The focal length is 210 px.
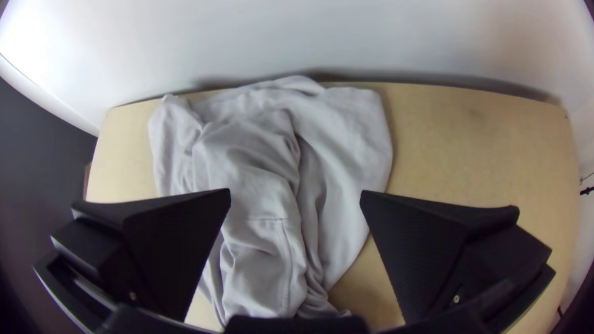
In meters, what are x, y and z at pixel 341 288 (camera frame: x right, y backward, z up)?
(0.051, -0.192, -0.165)

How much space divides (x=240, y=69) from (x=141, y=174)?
276 mm

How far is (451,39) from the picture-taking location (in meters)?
0.194

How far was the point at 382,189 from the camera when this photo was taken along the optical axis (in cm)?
21.7

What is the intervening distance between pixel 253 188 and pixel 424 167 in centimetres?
20.1

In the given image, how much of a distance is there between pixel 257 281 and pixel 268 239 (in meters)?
0.054

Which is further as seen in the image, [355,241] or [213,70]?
[213,70]

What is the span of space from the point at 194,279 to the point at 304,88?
263mm

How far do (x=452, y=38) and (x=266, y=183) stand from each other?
11.73 inches

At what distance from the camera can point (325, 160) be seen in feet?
0.810

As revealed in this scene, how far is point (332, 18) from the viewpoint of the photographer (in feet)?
0.694

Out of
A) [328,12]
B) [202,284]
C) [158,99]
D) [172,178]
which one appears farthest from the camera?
[158,99]

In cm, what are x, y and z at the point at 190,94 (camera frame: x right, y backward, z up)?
(-19.6, -35.5, 8.7)

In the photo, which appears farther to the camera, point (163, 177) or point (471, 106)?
point (163, 177)

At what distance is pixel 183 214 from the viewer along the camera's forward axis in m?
0.067

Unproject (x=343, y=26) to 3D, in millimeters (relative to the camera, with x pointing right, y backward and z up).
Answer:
(56, -221, 135)

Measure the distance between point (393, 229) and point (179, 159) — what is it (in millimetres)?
326

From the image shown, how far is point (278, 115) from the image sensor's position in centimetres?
28.2

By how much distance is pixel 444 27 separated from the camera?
0.180 metres

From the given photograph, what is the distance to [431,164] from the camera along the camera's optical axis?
21.0 cm

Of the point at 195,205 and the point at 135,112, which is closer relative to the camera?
the point at 195,205

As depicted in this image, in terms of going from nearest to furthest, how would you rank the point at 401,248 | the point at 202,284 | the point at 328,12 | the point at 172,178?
the point at 401,248 < the point at 328,12 < the point at 202,284 < the point at 172,178

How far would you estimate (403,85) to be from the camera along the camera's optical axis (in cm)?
25.0
